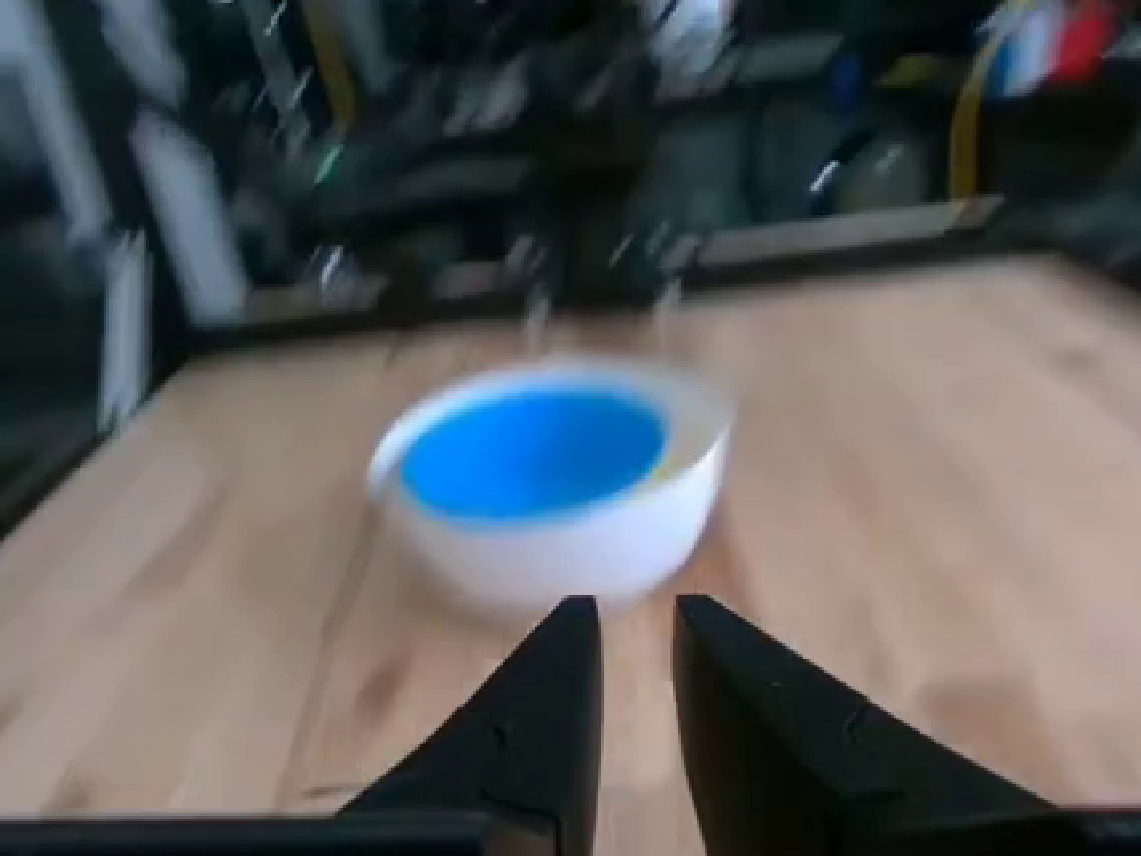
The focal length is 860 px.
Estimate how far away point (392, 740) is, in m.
0.314
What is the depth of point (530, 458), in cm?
43.7
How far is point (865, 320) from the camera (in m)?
0.629
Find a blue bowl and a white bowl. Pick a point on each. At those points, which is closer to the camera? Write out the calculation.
Blue bowl: at (538, 450), depth ≈ 43.6 cm
White bowl: at (597, 548), depth ≈ 33.4 cm
Comparison: 33.4 < 43.6
Answer: white bowl
